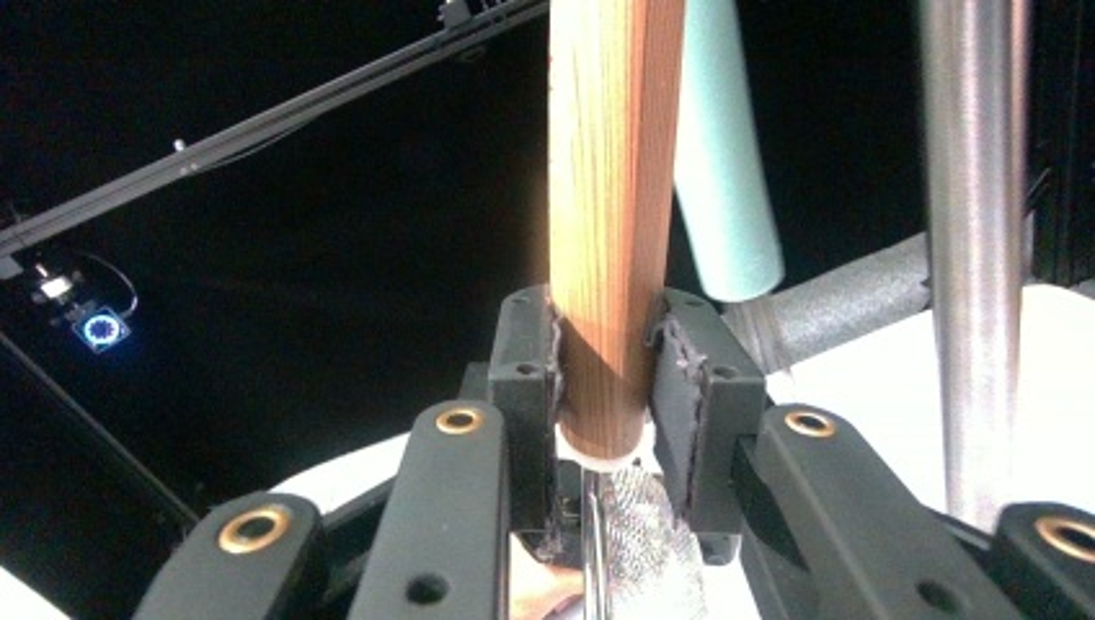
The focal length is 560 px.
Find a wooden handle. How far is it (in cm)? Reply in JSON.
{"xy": [613, 76], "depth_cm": 8.5}
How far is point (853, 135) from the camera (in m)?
1.259
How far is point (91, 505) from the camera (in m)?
1.189
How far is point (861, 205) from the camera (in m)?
1.341
